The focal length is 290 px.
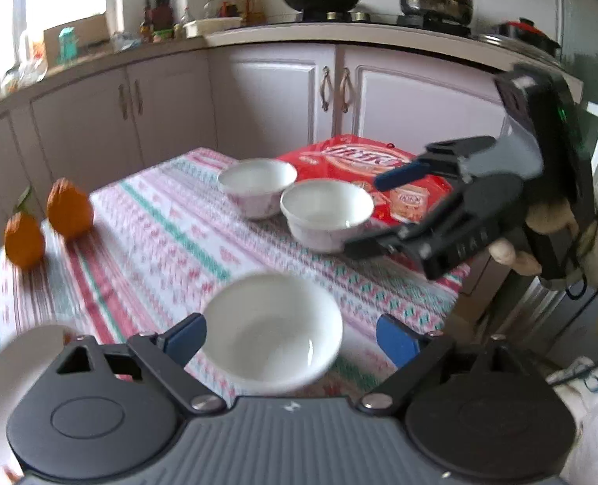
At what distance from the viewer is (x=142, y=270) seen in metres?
0.315

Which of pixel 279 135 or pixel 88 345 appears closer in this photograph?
pixel 88 345

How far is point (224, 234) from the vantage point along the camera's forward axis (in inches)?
14.72

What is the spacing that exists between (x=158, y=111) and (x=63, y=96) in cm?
40.6

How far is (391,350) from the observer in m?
0.125

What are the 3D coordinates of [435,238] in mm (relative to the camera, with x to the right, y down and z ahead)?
(70, -2, 139)

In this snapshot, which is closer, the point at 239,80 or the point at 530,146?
the point at 530,146

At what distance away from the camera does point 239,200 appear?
36.2cm

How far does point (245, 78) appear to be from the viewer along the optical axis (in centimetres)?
96.6

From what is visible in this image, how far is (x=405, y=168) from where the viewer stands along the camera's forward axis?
24.5cm

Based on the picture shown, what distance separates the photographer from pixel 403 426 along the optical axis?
0.155ft

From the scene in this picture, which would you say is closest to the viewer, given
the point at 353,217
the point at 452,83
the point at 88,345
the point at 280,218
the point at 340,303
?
the point at 88,345

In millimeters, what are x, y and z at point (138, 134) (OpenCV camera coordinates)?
(-616, -423, 949)

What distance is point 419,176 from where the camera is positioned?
0.244 m

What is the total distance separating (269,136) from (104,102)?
0.646m

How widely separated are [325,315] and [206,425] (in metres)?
0.190

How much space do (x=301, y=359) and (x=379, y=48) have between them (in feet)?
2.515

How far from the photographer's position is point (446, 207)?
155 mm

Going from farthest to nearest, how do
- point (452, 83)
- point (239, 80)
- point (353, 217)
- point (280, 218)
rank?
point (239, 80) → point (452, 83) → point (280, 218) → point (353, 217)

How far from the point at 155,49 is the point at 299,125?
0.627 m

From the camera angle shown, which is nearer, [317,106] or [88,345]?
[88,345]

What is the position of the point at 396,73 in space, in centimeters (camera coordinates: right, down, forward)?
(26.1, -45.0, 64.7)

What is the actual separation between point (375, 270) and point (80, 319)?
1.130ft
